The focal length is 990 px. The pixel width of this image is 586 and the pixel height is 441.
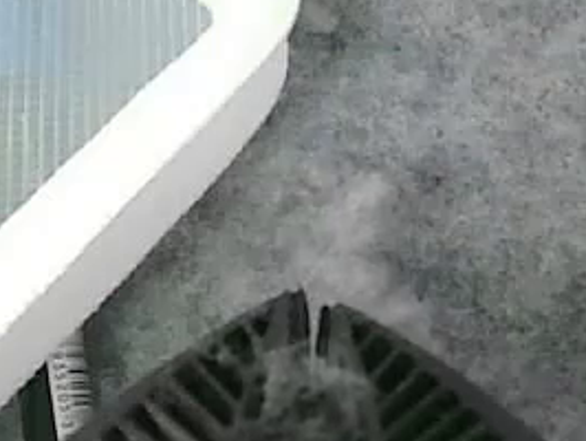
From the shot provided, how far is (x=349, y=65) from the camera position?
6.79 inches

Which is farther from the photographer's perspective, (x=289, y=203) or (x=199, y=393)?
(x=289, y=203)

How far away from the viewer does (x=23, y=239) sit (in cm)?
13.7

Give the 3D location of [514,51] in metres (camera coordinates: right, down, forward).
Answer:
(0.039, -0.030, 0.170)

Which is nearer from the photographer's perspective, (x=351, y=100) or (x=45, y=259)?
(x=45, y=259)

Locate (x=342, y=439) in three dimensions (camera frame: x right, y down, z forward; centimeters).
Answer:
(0.6, 2.5, 11.7)

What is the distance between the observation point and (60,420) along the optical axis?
0.16m

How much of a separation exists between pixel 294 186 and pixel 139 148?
0.03 m

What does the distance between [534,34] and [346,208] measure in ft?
0.15

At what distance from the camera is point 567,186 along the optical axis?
0.16 m

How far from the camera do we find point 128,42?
174 mm

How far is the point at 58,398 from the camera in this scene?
16.0 cm

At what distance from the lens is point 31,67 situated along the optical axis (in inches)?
6.86

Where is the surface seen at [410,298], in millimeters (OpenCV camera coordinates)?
(19, 13, 160)

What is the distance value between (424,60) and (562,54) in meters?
0.02

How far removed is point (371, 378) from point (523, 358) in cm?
4.4

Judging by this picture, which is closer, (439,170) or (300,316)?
(300,316)

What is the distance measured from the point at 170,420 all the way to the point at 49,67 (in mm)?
84

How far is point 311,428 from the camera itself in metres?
0.12

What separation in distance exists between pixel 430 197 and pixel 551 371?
34mm

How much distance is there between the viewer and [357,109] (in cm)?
17.0
